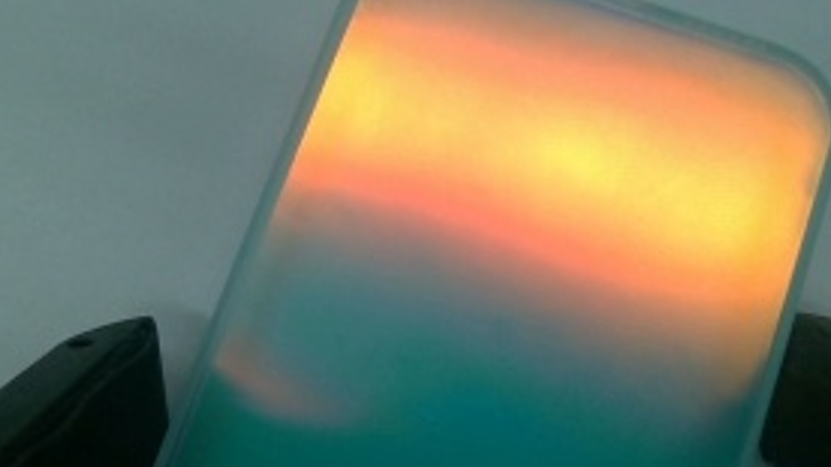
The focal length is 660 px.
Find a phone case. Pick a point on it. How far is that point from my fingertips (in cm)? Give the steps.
Where the fingertips would meet: at (460, 336), depth ≈ 11.2 cm
Phone case: at (495, 344), depth ≈ 8.7 cm
Forward = object depth - fingertip depth = 8.7 - 11.2 = -2.5 cm
Right of the fingertips ≈ 0.3 cm
Down from the fingertips ≈ 0.0 cm
Distance = √(forward² + right² + down²) = √((-2.5)² + 0.3² + 0.0²) = 2.5 cm
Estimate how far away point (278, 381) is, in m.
0.086
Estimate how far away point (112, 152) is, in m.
0.103
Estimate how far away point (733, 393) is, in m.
0.087
